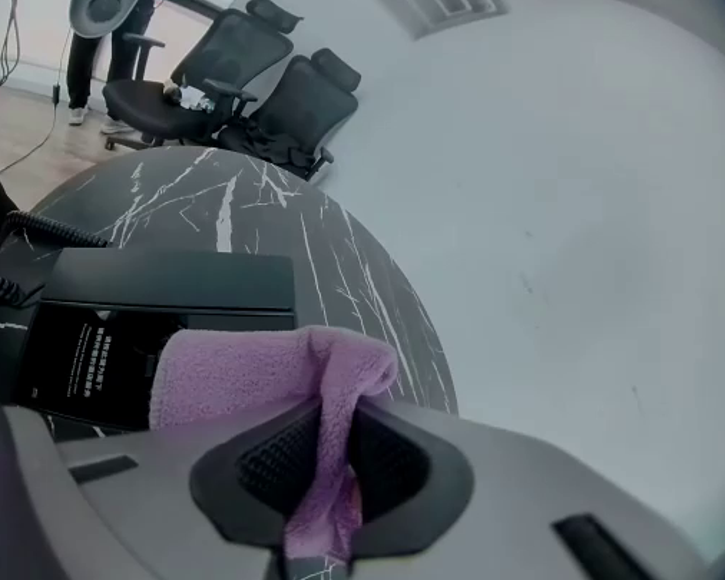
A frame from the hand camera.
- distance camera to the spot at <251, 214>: 11.3 in
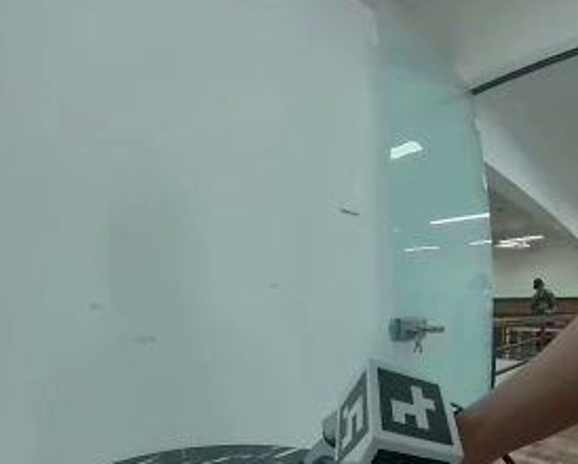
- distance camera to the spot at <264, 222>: 36.2 in
